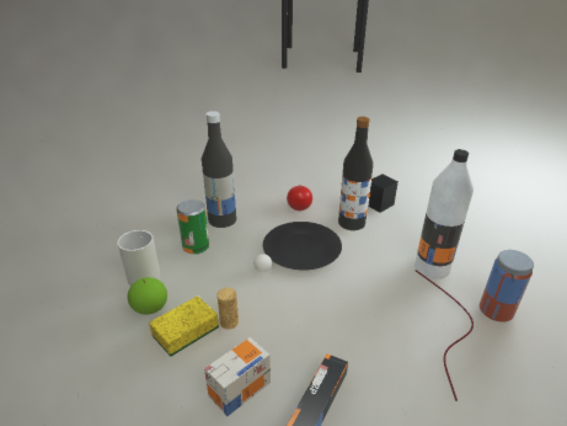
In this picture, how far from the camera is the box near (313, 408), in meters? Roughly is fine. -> 0.76 m
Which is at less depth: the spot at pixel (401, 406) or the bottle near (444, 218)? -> the spot at pixel (401, 406)
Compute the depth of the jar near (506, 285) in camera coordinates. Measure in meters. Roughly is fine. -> 0.90 m
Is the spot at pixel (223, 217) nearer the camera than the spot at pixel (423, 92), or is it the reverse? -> the spot at pixel (223, 217)
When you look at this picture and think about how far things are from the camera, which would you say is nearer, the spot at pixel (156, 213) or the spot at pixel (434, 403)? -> the spot at pixel (434, 403)
